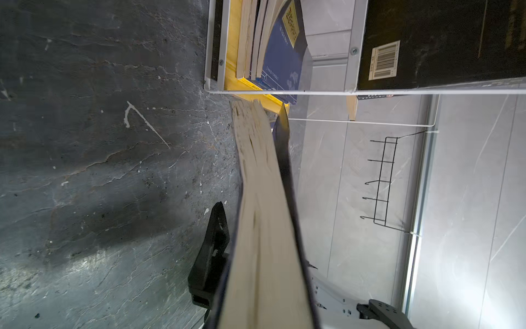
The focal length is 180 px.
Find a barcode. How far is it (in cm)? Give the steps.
Location: (384, 59)
Endpoints: (382, 78), (386, 44)
Span in pixels = sqrt((386 - 382)^2 + (78 - 44)^2) = 34 px
Real span ≈ 3.9 cm
Distance = focal length * real span / span in pixels = 180 * 3.9 / 34 = 20.6 cm
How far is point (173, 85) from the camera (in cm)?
23.5
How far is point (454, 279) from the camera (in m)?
0.68
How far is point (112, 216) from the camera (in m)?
0.19
